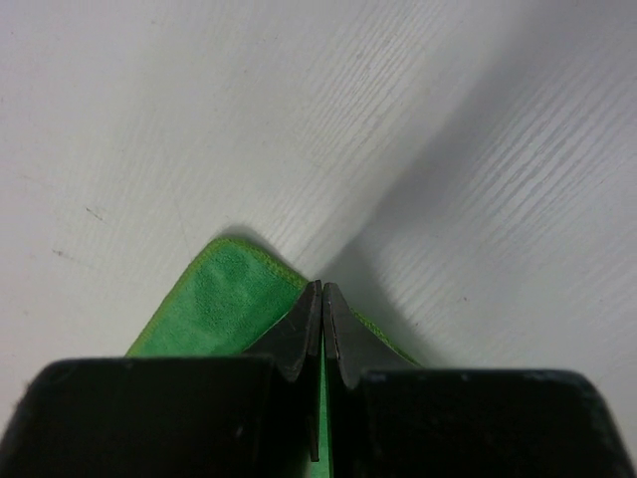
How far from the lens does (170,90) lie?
6.68 inches

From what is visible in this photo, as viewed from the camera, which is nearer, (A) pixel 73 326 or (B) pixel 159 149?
(B) pixel 159 149

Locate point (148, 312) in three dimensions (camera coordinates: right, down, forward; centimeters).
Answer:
(-10.3, 3.9, 22.6)

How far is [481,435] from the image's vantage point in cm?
3.0

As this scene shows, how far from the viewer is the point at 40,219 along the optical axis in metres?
0.220

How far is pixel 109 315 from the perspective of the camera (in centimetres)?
23.6

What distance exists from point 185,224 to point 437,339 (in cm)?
13.5

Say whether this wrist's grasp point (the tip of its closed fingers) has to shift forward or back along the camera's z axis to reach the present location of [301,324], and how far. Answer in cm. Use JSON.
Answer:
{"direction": "back", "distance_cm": 4.9}

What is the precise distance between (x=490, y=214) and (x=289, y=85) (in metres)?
0.096

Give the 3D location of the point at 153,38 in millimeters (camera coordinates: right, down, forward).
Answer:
(-73, -87, 163)

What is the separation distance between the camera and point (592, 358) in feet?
0.554

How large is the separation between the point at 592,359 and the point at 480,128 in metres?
0.113

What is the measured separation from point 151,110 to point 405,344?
0.161 metres

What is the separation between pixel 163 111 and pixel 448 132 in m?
0.123

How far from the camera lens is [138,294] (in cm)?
22.3

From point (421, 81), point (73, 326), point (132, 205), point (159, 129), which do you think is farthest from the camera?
point (73, 326)

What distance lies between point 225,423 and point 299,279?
158mm

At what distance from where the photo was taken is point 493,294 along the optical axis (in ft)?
0.554

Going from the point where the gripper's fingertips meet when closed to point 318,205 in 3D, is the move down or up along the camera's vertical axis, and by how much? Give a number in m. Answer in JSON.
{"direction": "up", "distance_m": 0.035}

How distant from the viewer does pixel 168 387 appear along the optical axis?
33mm

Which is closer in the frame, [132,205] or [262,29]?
[262,29]

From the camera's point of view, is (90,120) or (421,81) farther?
(90,120)

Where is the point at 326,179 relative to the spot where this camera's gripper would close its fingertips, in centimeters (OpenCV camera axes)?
(0.2, -4.6, 1.8)

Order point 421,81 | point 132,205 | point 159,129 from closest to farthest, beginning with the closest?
point 421,81, point 159,129, point 132,205

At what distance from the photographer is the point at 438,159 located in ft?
0.502

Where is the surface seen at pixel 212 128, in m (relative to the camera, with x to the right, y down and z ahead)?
(-0.050, -0.051, 0.172)

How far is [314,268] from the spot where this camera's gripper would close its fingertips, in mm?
38
